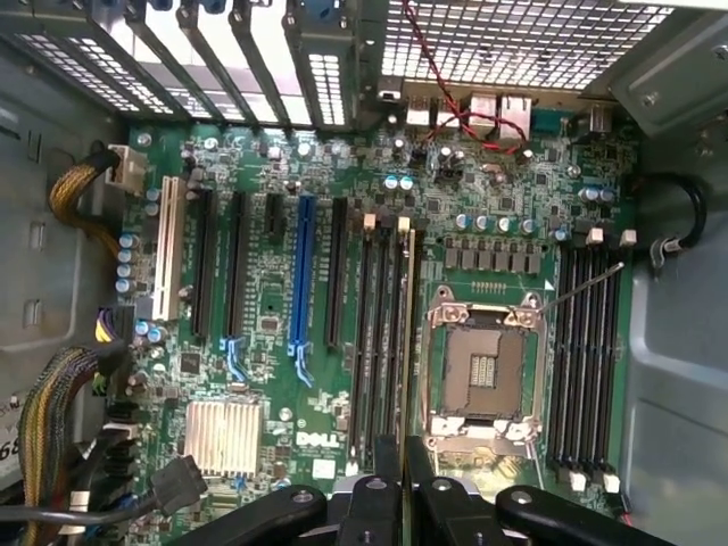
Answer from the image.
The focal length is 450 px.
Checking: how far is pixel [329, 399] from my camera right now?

28.1 cm

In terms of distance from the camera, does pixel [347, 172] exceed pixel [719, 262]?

yep

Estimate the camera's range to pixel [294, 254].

28.1 cm

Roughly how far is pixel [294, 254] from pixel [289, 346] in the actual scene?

5.8 cm

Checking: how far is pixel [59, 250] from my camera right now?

23.6 cm

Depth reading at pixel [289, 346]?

26.7 cm

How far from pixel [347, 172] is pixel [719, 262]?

20.6 cm

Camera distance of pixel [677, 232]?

24.8 cm

